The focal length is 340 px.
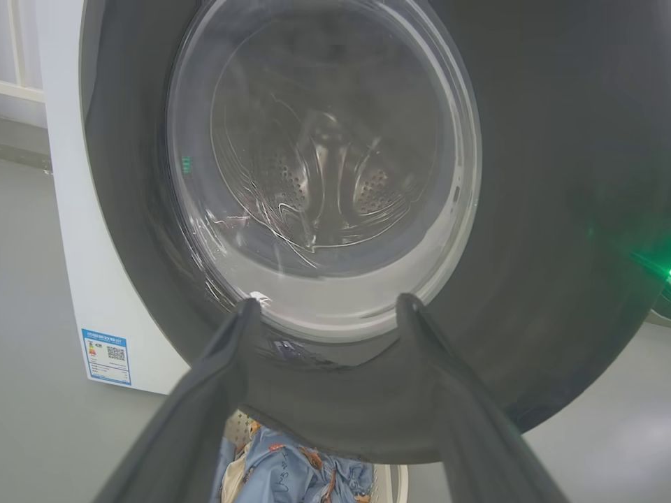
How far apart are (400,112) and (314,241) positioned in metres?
0.19

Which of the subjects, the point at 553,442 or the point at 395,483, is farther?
the point at 553,442

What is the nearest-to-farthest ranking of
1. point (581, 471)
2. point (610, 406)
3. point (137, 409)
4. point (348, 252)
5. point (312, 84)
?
point (312, 84) → point (348, 252) → point (137, 409) → point (581, 471) → point (610, 406)

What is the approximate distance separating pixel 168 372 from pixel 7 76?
4.519ft

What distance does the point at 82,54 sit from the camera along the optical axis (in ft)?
1.04

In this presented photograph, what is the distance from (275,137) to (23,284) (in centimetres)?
71.6

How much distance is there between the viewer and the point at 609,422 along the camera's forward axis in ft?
2.62

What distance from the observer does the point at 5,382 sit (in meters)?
0.53

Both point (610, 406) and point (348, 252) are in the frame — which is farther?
point (610, 406)

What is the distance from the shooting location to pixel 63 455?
46.1 centimetres

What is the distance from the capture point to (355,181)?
43.1cm

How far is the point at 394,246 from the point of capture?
17.31 inches

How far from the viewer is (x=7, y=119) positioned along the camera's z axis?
1334 mm

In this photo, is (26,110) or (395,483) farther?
(26,110)

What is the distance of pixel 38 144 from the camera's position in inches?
48.35

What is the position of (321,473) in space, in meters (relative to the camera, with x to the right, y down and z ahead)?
(-0.019, 0.309, 0.454)

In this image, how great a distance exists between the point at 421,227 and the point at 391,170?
7.9cm

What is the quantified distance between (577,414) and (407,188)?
31.37 inches

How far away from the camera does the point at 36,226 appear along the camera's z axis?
36.41 inches

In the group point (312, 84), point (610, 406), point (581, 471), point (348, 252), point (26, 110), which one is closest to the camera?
point (312, 84)

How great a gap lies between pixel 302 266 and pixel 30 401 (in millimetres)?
495

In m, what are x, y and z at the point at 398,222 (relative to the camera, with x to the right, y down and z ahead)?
(0.082, -0.036, 0.435)

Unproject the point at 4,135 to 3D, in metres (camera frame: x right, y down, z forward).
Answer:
(-1.204, -0.427, 1.219)
